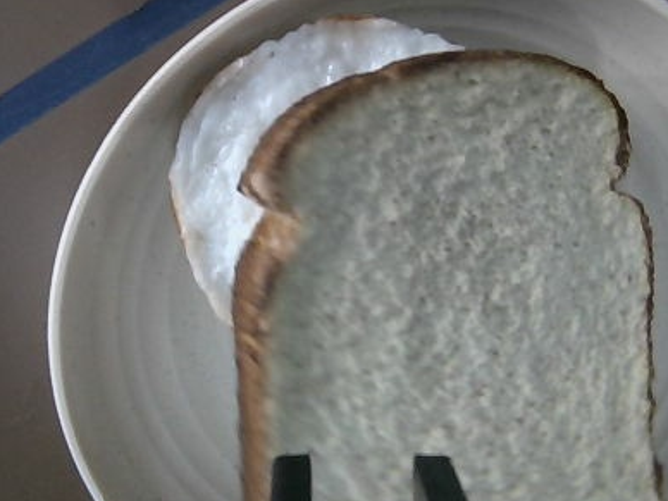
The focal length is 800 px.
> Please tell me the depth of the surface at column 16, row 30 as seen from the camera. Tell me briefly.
19.7 centimetres or so.
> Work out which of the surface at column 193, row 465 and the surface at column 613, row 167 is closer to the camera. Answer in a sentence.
The nearer one is the surface at column 613, row 167.
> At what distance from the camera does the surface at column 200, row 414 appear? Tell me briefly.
22.5 centimetres, roughly.
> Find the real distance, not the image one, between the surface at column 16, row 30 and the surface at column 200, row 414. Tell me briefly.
Looks like 11.4 centimetres.
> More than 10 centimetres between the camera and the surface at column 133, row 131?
Yes
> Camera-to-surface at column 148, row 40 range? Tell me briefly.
20.2 centimetres or so.
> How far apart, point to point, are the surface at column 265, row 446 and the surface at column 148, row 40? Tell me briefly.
Looks like 10.5 centimetres.
